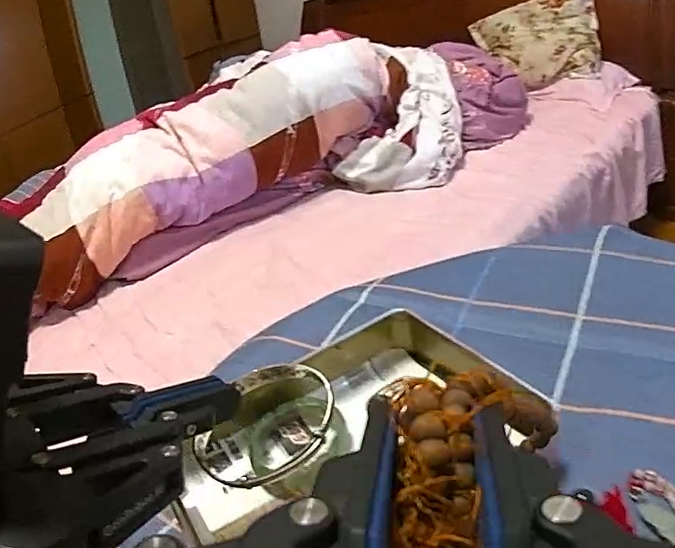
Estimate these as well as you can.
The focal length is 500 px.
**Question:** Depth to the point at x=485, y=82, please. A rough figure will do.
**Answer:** 1.2 m

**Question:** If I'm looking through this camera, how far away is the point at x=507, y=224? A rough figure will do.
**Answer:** 0.8 m

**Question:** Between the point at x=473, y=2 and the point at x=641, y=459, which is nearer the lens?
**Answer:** the point at x=641, y=459

